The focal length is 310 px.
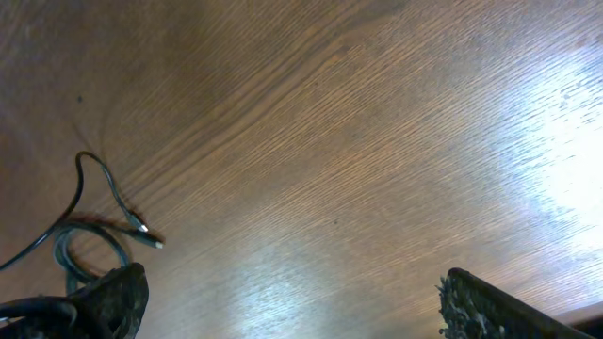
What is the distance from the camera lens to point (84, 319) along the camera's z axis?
0.07m

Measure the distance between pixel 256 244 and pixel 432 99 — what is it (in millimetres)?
200

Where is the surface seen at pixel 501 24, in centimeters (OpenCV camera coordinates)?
(12.7, -9.1, 19.0)

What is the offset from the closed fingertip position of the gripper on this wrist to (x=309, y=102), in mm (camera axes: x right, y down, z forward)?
(8, -86, 136)

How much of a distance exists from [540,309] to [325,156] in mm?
240

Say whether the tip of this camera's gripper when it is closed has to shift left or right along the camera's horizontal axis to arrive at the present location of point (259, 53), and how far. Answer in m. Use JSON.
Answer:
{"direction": "left", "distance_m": 0.028}

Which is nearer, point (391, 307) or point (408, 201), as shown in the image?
point (408, 201)

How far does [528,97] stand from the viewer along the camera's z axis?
20.4 centimetres

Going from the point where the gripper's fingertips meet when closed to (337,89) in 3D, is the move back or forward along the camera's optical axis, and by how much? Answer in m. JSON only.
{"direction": "forward", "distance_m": 0.129}

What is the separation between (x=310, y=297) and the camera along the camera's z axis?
314 mm

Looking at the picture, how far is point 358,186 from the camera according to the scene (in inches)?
9.95

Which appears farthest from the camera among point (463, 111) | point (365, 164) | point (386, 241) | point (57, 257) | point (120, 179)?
point (57, 257)

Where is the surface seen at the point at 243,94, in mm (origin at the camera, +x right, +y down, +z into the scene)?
(-43, -58, 237)

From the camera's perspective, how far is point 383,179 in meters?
0.25

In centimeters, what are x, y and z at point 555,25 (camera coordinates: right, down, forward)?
(15.7, -8.8, 18.5)

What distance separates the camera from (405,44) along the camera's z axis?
20.4cm

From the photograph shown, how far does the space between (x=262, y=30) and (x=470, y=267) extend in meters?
0.26

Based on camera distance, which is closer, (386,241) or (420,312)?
(386,241)

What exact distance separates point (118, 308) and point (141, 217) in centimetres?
25.5

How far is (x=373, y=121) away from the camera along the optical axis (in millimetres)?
229

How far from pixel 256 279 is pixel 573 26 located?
31.9 cm

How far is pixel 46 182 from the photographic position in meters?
0.31

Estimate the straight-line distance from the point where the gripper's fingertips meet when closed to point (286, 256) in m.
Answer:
0.21

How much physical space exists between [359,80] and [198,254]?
23.3 cm

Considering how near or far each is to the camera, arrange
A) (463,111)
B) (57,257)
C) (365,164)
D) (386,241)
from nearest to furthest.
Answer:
(463,111), (365,164), (386,241), (57,257)

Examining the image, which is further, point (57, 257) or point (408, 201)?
point (57, 257)

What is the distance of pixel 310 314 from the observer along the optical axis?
32.4cm
